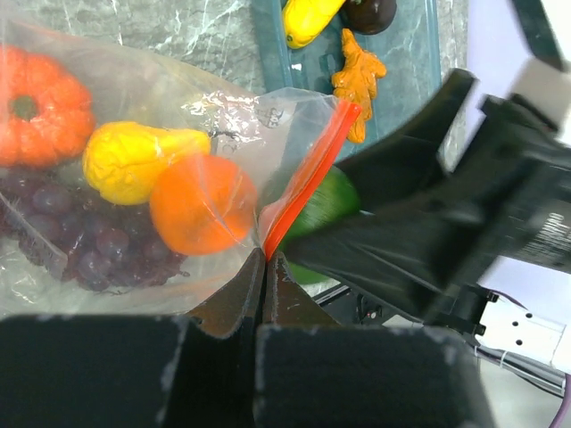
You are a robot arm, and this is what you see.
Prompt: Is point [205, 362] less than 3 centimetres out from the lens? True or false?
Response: false

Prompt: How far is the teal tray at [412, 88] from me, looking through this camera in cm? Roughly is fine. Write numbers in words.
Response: fifty-four centimetres

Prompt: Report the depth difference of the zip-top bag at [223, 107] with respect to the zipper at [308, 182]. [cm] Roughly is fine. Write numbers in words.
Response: twenty centimetres

